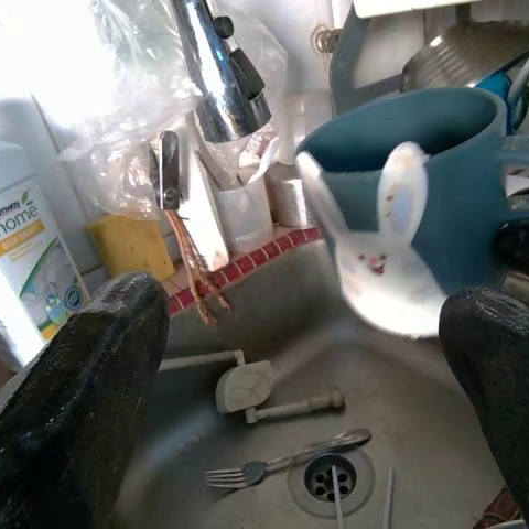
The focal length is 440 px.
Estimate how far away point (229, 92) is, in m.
0.297
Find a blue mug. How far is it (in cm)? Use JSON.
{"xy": [450, 230], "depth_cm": 17.3}
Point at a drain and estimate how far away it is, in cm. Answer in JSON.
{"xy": [310, 482], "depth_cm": 43.7}
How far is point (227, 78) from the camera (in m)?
0.293
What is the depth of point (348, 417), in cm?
49.5
